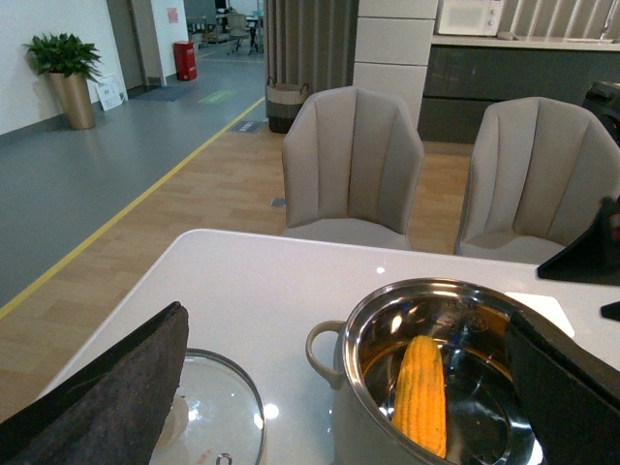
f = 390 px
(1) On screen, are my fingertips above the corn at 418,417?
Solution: Yes.
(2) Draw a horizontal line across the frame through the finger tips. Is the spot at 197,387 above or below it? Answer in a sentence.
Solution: In the frame, the spot at 197,387 is below the finger tips.
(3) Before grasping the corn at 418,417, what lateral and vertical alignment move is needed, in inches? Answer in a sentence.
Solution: The in-plane displacement between the gripper axis and the corn at 418,417 amounts to 3.9 inches right and 10.7 inches down.
